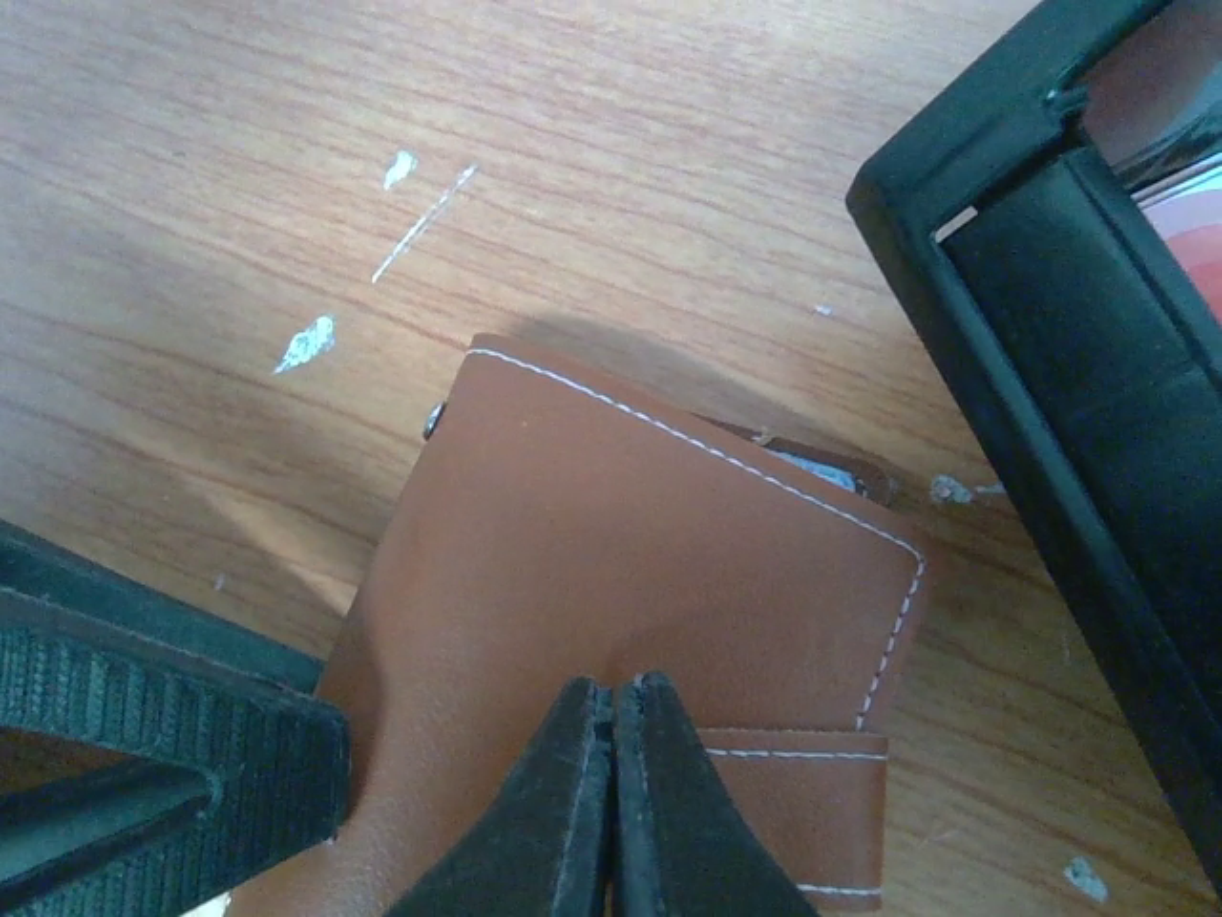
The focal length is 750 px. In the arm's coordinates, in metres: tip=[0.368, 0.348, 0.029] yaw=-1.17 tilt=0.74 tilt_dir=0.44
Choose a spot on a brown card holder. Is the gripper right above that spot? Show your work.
Brown card holder: pixel (583, 530)
Spot straight below the gripper: (629, 699)
Offset right in the image ≈ -0.006 m
Offset up in the image ≈ 0.024 m
Image right, in the arm's axes = (cos(yaw), sin(yaw)) = (cos(-1.17), sin(-1.17)) = (0.390, -0.921)
Image up, in the arm's axes = (-sin(yaw), cos(yaw)) = (0.921, 0.390)
Move = offset right × image right + offset up × image up = -0.006 × (0.390, -0.921) + 0.024 × (0.921, 0.390) = (0.020, 0.015) m
Goal = tip + move = (0.368, 0.348) + (0.020, 0.015) = (0.388, 0.363) m
Distance to move = √(0.020² + 0.015²) = 0.025 m
Lined up (within 0.02 m)? 0.025 ≥ 0.02, so no
